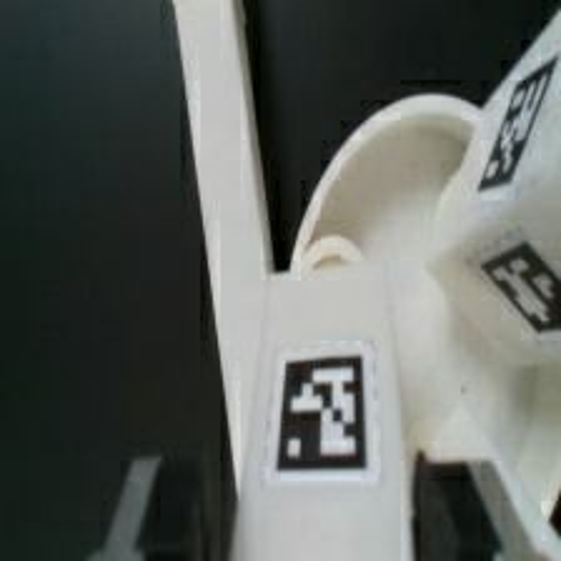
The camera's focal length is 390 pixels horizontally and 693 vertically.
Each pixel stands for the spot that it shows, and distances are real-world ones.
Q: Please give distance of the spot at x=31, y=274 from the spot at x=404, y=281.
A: approximately 16.6 centimeters
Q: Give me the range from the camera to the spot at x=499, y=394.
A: approximately 16.0 centimeters
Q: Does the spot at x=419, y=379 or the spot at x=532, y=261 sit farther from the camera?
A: the spot at x=419, y=379
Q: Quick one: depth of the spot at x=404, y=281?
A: approximately 16.0 centimeters
